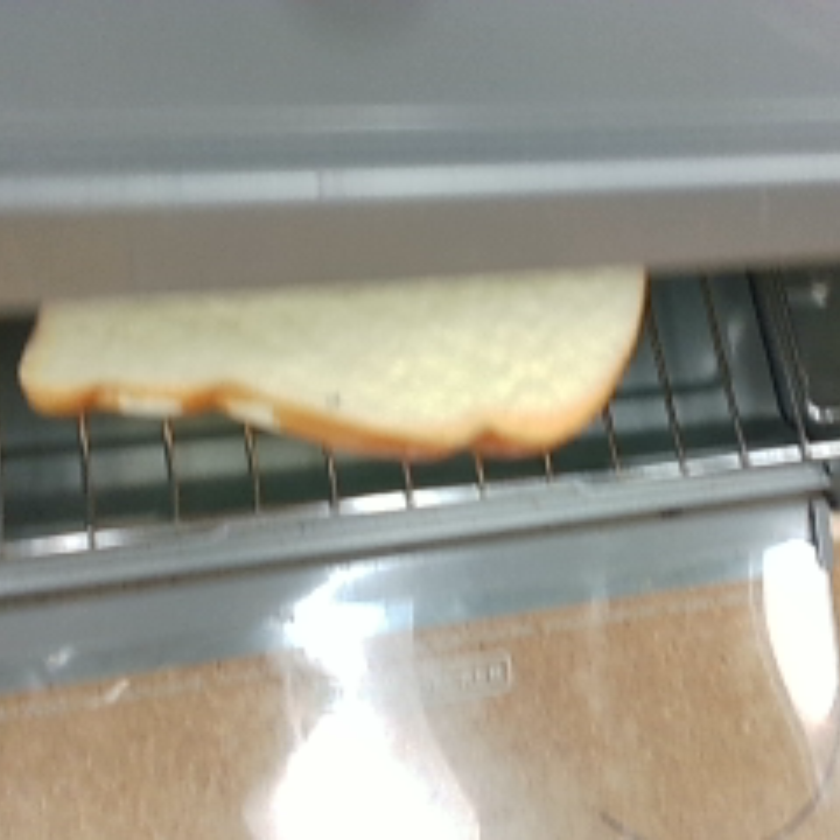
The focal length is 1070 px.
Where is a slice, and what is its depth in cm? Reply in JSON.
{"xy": [495, 362], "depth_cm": 24.4}
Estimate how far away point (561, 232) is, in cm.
16.9
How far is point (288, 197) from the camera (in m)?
0.15
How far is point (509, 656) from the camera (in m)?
0.33
